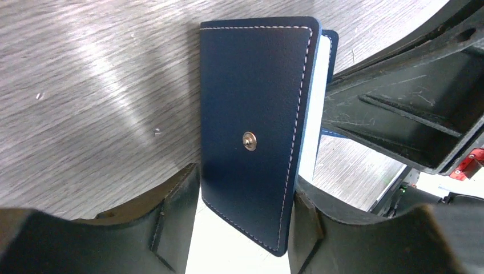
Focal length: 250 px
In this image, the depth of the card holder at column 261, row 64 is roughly 4 in.
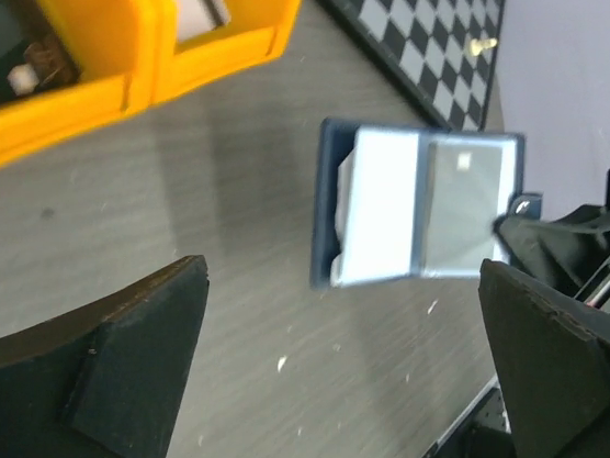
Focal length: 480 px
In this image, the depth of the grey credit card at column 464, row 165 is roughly 13 in.
